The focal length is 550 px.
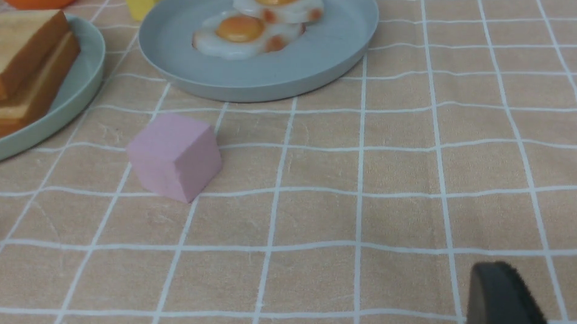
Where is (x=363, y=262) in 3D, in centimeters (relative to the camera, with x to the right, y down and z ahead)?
(3.8, 5.1, 27.8)

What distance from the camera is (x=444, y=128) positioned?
0.34m

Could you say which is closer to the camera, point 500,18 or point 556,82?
point 556,82

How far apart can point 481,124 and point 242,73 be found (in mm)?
175

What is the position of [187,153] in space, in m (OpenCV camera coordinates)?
(-0.055, -0.005, 0.309)

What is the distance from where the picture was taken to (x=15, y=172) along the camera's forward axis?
14.23 inches

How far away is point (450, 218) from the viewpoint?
292 millimetres

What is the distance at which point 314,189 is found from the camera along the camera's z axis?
0.32 m

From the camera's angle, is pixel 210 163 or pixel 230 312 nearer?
pixel 230 312

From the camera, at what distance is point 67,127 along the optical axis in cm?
39.0

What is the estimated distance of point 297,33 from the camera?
1.439ft

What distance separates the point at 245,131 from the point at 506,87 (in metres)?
0.18

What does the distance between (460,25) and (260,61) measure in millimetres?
163

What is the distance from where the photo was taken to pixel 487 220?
288 mm

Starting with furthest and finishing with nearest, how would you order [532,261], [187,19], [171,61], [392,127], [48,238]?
[187,19]
[171,61]
[392,127]
[48,238]
[532,261]

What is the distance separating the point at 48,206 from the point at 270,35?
0.662ft

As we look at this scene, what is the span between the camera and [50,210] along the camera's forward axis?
13.03 inches

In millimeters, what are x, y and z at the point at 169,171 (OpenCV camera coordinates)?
(-65, 5, 309)

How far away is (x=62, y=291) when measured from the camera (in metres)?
0.29

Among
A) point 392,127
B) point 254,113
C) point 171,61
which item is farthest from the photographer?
point 171,61

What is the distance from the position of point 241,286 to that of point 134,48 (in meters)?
0.26

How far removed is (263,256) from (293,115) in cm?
11.7

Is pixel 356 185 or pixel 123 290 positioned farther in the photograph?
pixel 356 185
